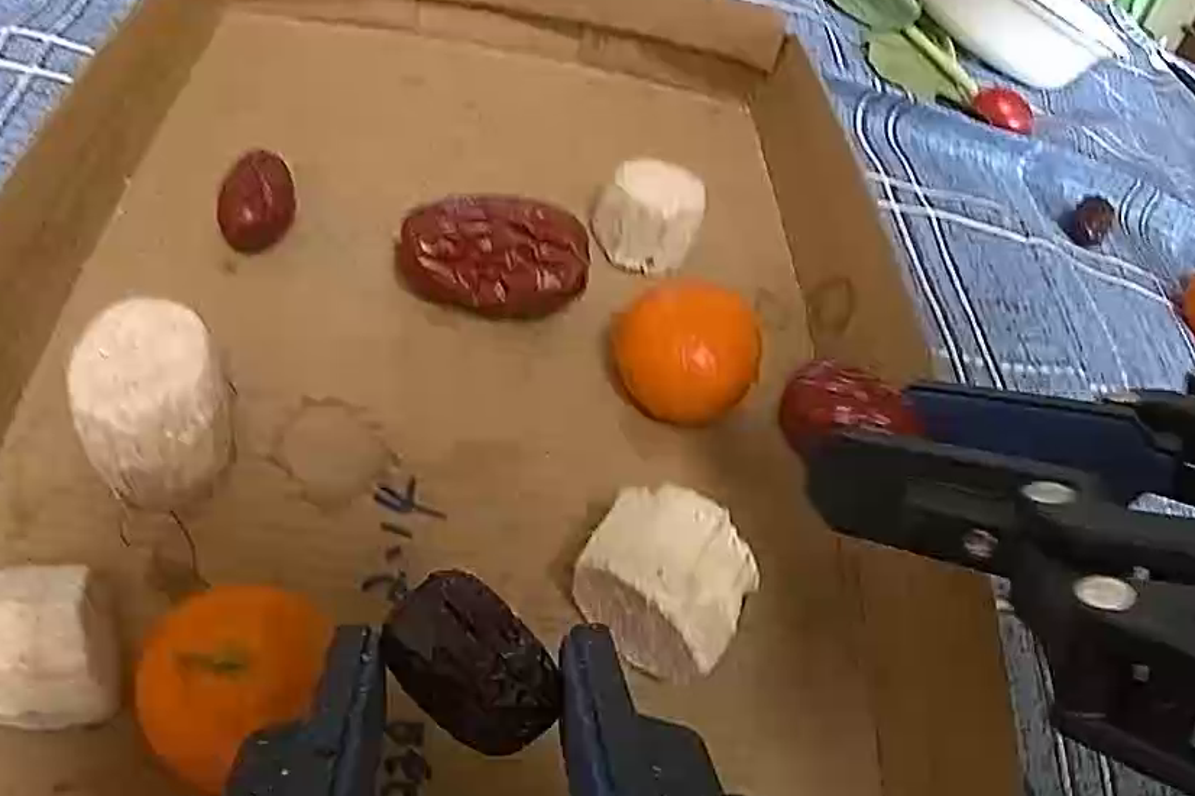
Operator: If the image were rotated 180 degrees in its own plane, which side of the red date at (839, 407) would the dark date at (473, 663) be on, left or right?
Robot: right
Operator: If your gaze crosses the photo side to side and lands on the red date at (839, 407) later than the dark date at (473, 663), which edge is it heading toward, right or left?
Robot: right
